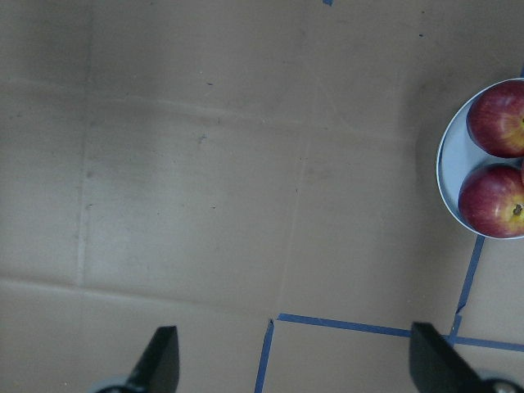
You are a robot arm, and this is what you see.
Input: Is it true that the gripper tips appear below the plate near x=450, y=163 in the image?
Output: yes
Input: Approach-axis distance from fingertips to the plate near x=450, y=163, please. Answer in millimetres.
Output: ~292 mm
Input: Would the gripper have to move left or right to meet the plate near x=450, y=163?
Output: right
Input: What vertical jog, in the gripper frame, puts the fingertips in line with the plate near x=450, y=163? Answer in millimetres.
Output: 68 mm up
